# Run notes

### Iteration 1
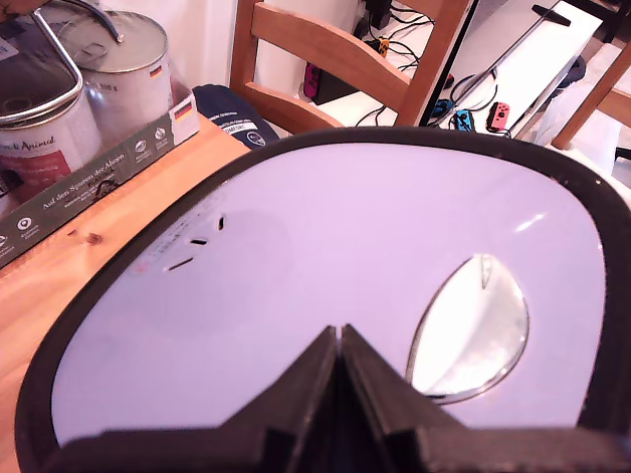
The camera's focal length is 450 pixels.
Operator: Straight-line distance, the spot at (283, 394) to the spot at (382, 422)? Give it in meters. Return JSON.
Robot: {"estimate_m": 0.021}

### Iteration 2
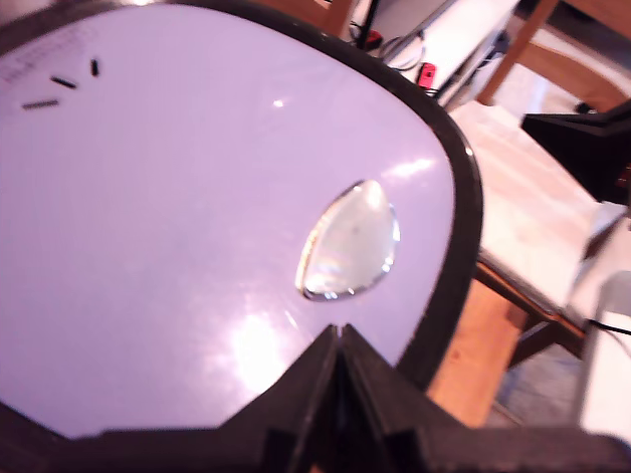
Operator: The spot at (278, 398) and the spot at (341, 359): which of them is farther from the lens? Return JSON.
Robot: {"estimate": "spot at (341, 359)"}
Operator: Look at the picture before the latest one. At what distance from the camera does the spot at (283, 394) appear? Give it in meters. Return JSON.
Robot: {"estimate_m": 0.092}
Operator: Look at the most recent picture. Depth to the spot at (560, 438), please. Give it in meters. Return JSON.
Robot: {"estimate_m": 0.055}

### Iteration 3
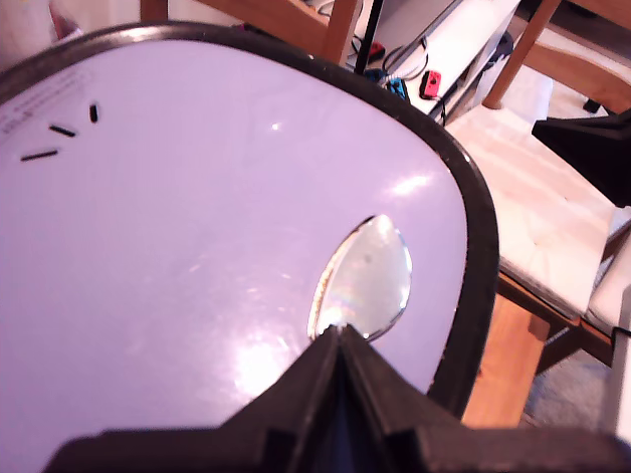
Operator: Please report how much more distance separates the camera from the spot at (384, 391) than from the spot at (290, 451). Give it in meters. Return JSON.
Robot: {"estimate_m": 0.021}
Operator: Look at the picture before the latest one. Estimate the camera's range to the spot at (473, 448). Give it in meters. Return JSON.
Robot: {"estimate_m": 0.054}
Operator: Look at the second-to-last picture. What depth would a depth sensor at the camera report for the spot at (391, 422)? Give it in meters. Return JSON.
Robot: {"estimate_m": 0.080}
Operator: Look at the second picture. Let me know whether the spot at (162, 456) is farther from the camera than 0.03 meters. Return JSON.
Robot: {"estimate": true}
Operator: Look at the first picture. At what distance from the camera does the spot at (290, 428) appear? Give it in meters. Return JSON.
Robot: {"estimate_m": 0.079}
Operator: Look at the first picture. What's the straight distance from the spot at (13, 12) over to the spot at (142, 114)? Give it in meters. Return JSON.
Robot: {"estimate_m": 0.141}
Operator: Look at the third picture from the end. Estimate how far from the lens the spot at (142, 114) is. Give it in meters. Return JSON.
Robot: {"estimate_m": 0.429}
